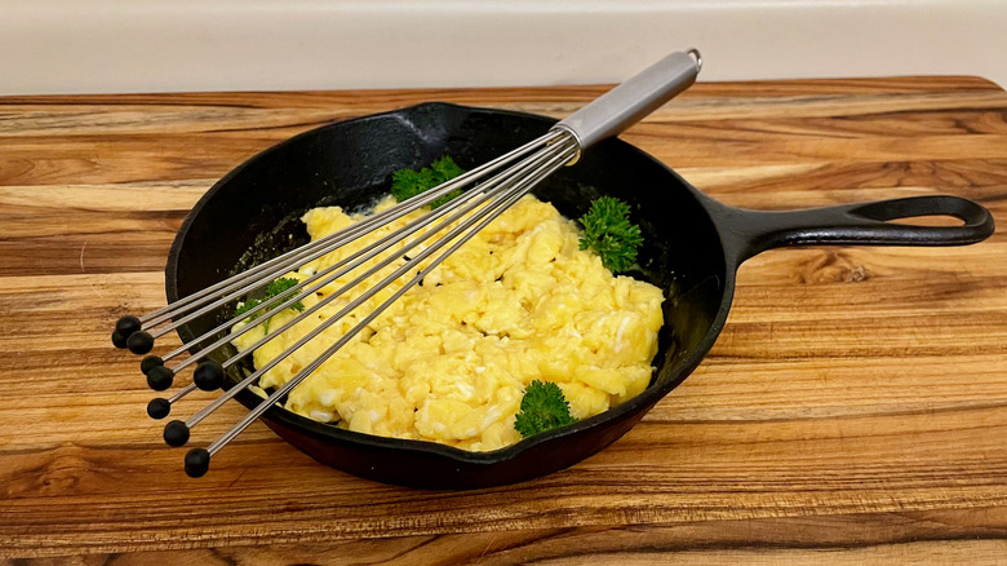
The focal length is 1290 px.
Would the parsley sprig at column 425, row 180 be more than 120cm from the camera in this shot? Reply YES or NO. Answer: NO
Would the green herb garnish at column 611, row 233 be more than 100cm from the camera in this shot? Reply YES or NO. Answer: NO
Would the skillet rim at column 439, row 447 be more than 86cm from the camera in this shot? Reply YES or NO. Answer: NO
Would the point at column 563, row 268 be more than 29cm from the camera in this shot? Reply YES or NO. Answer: YES
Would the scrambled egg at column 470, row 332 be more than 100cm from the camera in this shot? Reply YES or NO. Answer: NO
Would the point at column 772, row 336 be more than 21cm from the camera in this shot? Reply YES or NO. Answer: YES
